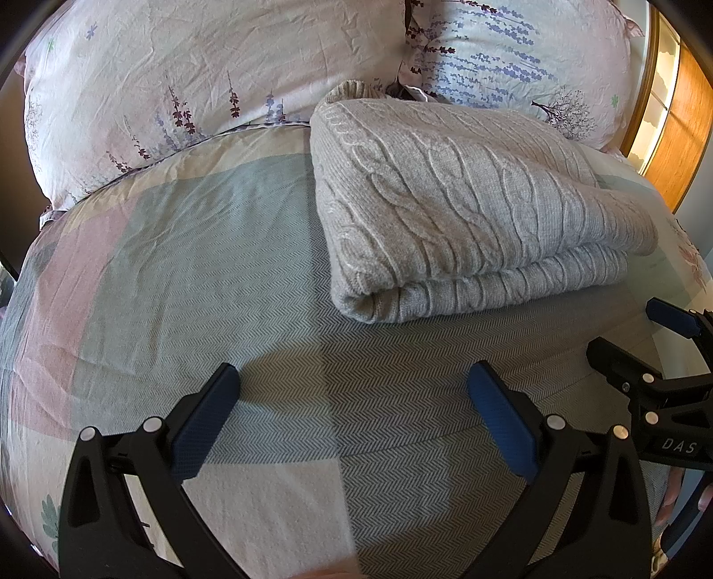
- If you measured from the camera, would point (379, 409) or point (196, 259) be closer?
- Point (379, 409).
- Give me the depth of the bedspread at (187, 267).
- Around 8.2 inches.
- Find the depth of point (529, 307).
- Around 7.2 inches.
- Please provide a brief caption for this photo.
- Gripper above a bed with folded knitwear
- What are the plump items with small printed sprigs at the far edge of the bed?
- They are pillows.
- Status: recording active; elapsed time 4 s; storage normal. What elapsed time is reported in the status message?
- 4 s
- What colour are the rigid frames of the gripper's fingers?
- The rigid frames of the gripper's fingers are black.
